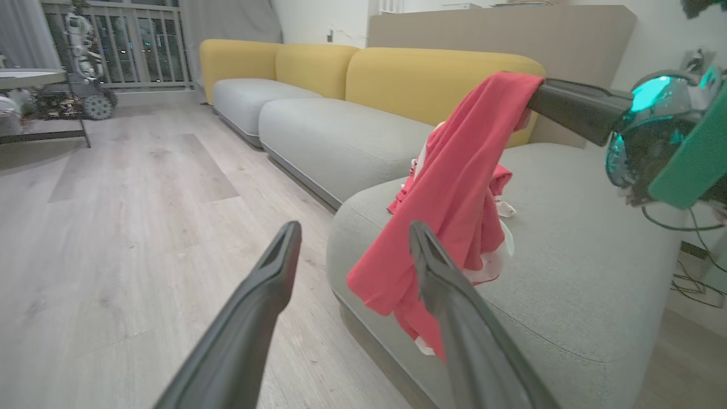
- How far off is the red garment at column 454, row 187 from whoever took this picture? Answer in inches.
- 8.3 in
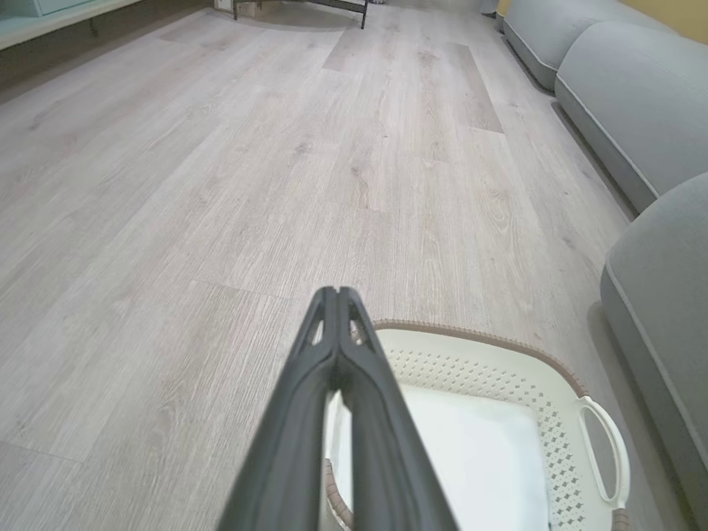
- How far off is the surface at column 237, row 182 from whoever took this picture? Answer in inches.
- 34.0 in
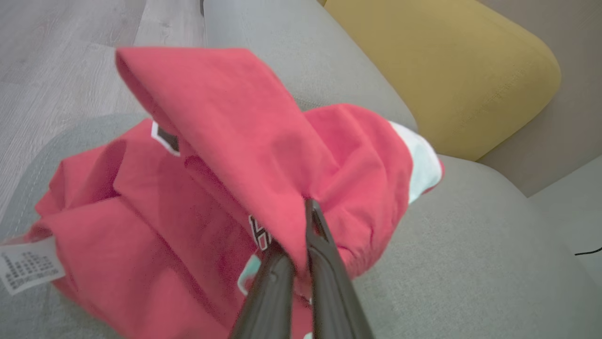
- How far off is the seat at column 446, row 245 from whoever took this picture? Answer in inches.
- 13.6 in
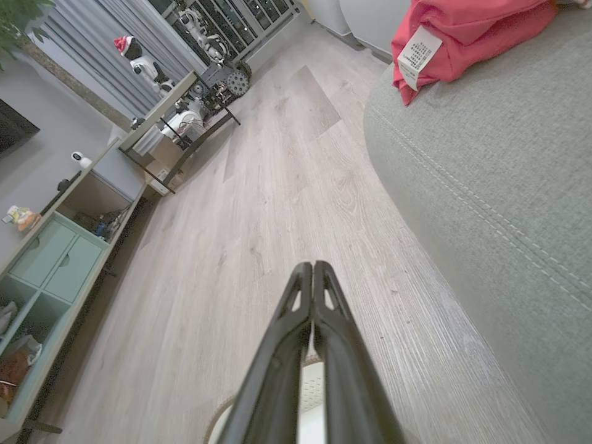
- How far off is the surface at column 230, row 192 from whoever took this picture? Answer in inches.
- 63.7 in
